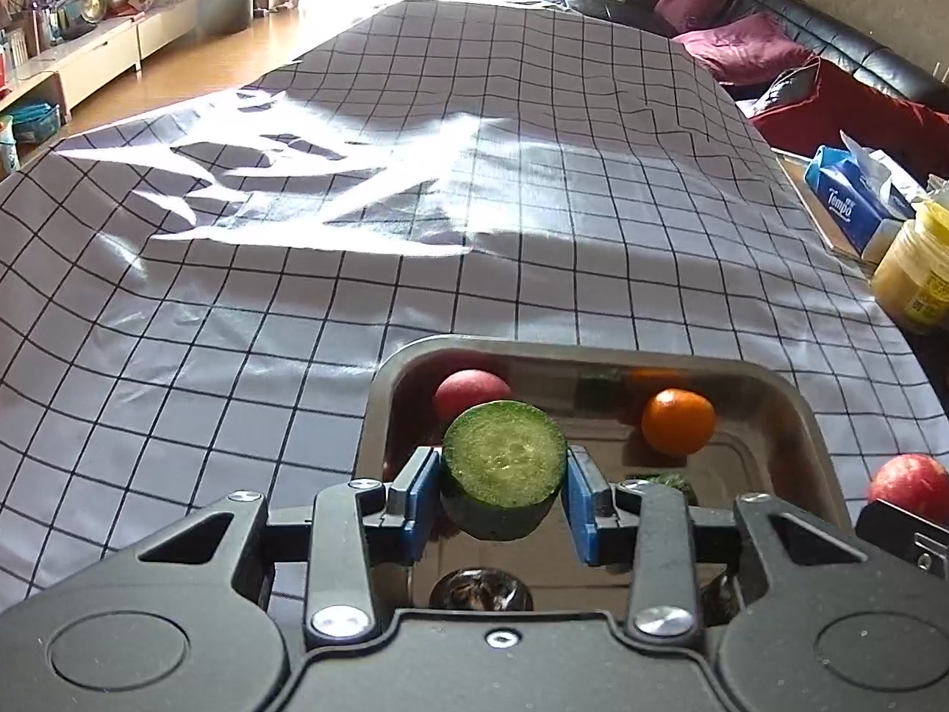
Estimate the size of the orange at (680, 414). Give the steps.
True size ≈ 3.6 cm
Edges: (666, 454), (689, 391)
Size in the image = √((689 - 666)² + (454 - 391)²) = 67 px
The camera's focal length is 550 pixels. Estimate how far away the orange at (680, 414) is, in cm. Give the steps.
Depth = focal length · true size / size in the image = 550 · 3.6 / 67 = 29.6 cm
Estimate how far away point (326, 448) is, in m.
0.273
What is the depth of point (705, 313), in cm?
39.0
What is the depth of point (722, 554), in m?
0.090
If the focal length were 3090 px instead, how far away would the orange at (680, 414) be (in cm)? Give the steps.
Depth = focal length · true size / size in the image = 3090 · 3.6 / 67 = 166.0 cm
